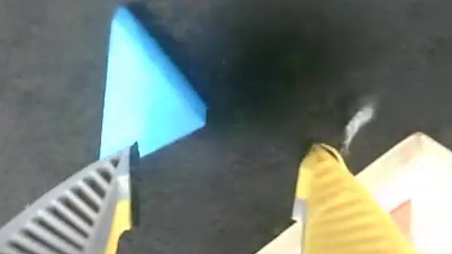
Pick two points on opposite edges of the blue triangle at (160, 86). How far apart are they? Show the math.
Real span ≈ 2.2 cm
Opposite edges: (107, 82), (193, 89)
Apparent span = √((193 - 107)² + (89 - 82)²) = 86 px
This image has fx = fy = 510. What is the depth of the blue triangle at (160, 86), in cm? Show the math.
Depth = focal length × real span / apparent span = 510 × 2.2 / 86 = 13.0 cm
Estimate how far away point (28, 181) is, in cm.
15.8
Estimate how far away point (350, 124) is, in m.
0.134
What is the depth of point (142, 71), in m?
0.123
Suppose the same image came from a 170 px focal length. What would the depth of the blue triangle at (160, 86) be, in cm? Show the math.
Depth = focal length × real span / apparent span = 170 × 2.2 / 86 = 4.3 cm
